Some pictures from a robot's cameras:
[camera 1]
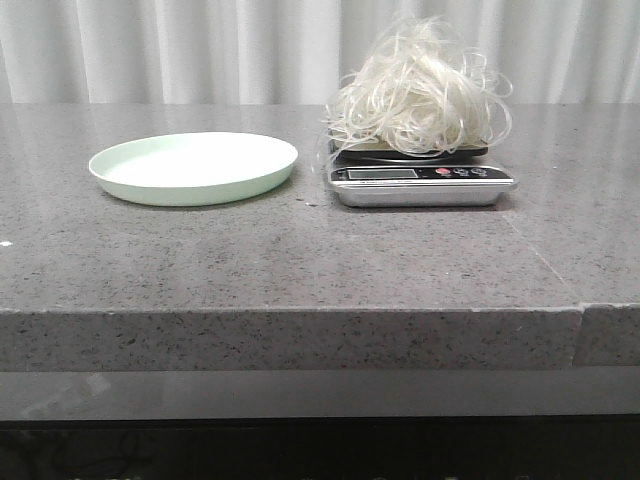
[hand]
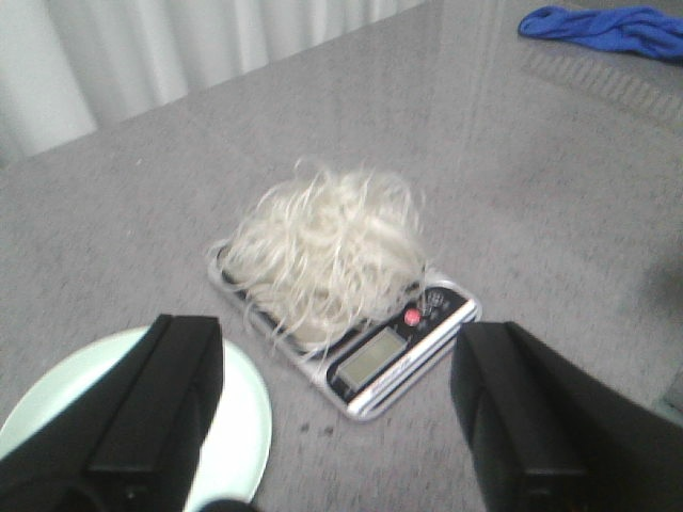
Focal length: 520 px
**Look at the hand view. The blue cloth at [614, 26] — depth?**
about 32.0 inches

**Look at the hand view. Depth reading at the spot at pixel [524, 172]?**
about 23.1 inches

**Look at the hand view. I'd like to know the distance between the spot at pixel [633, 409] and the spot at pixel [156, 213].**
about 20.6 inches

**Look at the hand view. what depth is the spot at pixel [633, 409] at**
about 3.1 inches

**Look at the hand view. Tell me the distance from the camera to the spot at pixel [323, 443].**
about 14.5 inches

